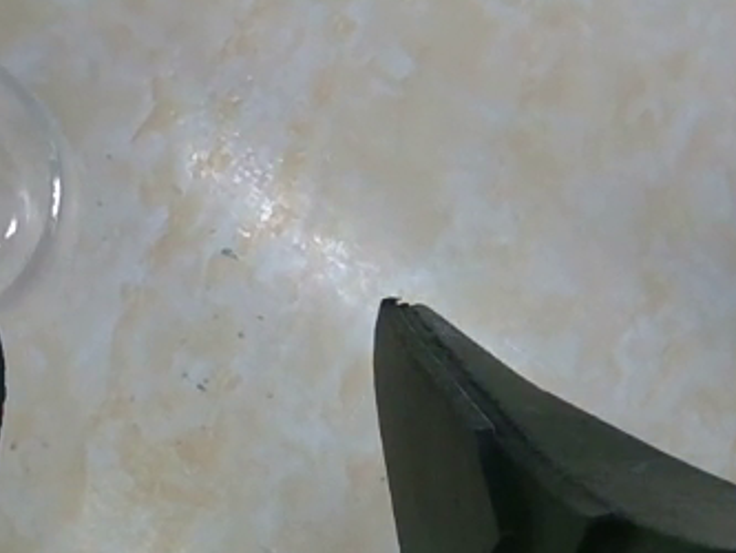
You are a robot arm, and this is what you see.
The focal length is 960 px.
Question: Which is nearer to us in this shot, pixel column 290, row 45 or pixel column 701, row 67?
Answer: Pixel column 290, row 45, it seems.

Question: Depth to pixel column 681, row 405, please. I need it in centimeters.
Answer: It's roughly 43.5 centimeters from the lens.

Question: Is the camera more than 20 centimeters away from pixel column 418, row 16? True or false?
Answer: true

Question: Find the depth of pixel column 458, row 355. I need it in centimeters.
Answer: About 12.3 centimeters from the camera.

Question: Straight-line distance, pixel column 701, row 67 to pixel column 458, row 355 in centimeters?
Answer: 36.0 centimeters or so.

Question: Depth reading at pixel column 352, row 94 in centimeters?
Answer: 38.7 centimeters from the camera.

